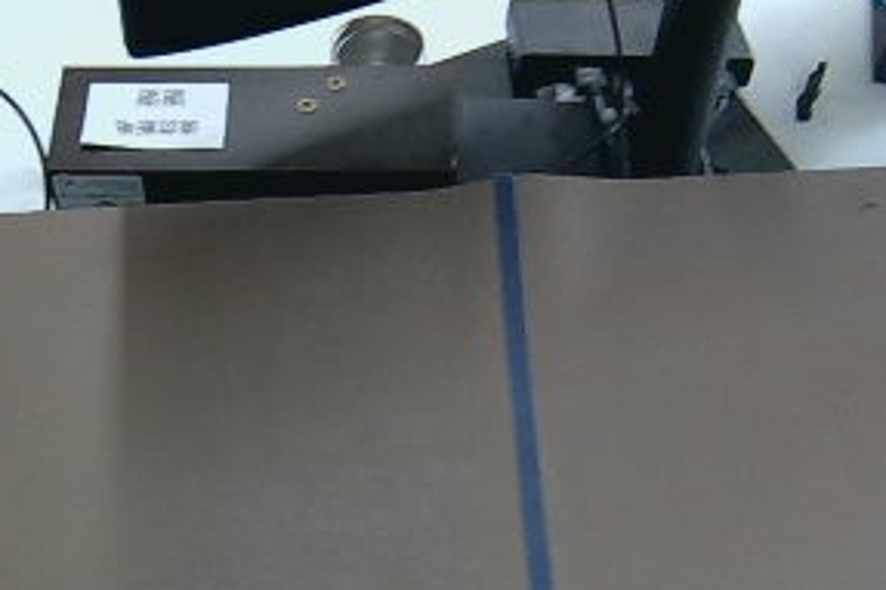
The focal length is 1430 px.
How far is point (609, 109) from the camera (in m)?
0.82
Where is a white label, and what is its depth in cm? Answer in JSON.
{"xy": [131, 118], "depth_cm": 82.7}
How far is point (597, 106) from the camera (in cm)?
82.2
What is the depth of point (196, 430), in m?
0.67
